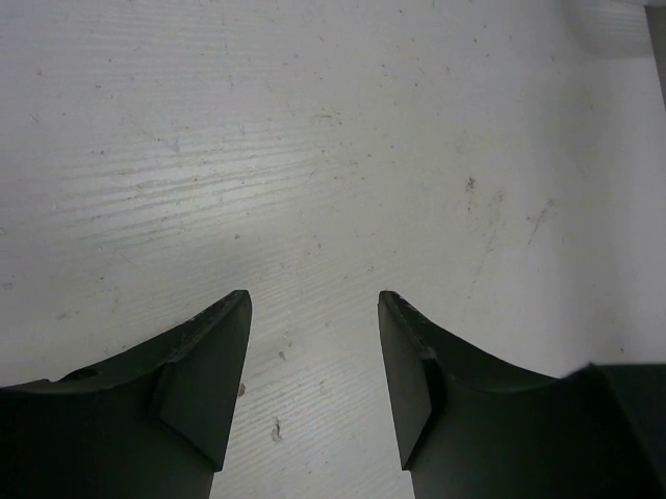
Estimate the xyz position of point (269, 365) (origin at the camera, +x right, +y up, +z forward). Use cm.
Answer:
(-2.7, -5.2, 19.2)

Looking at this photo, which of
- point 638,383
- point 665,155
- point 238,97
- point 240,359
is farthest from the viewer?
point 665,155

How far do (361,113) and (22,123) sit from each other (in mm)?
161

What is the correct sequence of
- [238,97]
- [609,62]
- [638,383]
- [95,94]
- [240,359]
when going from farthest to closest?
1. [609,62]
2. [238,97]
3. [95,94]
4. [240,359]
5. [638,383]

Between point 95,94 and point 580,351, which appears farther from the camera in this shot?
point 580,351

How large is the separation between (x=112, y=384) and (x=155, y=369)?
0.012 metres

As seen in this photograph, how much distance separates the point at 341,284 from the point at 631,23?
47.7 centimetres

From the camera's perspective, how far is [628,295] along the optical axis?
390mm

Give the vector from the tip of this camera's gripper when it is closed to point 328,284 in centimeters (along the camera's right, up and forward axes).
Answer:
(0.6, 0.1, 6.3)

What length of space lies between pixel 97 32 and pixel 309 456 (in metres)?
0.212

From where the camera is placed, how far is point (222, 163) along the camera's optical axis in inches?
7.35

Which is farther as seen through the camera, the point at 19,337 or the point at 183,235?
the point at 183,235

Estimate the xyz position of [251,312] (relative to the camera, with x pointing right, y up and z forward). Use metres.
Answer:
(-0.031, -0.024, 0.169)

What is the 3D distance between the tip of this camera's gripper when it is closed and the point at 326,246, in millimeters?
67

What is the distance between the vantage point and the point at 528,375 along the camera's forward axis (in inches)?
2.77

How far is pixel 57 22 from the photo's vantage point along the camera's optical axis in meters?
0.156

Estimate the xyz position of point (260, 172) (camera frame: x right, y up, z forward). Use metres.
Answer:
(-0.031, 0.040, 0.197)

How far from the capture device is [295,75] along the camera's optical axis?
0.693ft

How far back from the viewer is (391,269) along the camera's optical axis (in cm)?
23.6

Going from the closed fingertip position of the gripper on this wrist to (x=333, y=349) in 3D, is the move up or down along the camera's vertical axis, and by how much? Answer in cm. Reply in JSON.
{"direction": "down", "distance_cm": 3.2}

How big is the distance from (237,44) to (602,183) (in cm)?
35.7

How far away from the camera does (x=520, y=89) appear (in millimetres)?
320

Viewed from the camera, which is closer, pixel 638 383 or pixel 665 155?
pixel 638 383

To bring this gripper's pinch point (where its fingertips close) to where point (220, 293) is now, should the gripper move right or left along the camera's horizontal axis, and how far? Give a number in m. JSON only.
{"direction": "left", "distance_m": 0.042}

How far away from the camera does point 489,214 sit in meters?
0.287

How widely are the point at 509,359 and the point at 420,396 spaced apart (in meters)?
0.234

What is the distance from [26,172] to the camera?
0.485ft
